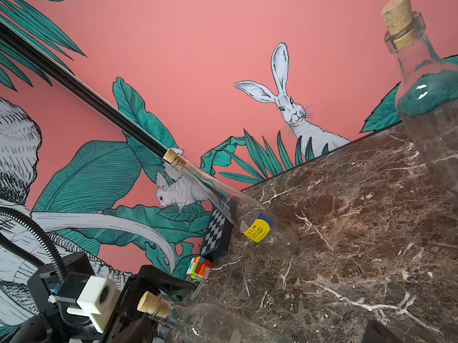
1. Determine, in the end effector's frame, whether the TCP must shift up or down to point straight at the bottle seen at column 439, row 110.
Up.
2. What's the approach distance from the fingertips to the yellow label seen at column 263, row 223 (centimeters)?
33.0 centimeters.
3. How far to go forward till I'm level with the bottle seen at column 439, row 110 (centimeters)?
18.0 centimeters.
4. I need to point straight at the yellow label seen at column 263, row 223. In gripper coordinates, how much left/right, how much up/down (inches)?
Right 0.7 inches / down 5.9 inches.
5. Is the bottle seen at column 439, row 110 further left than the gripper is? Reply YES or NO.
NO.
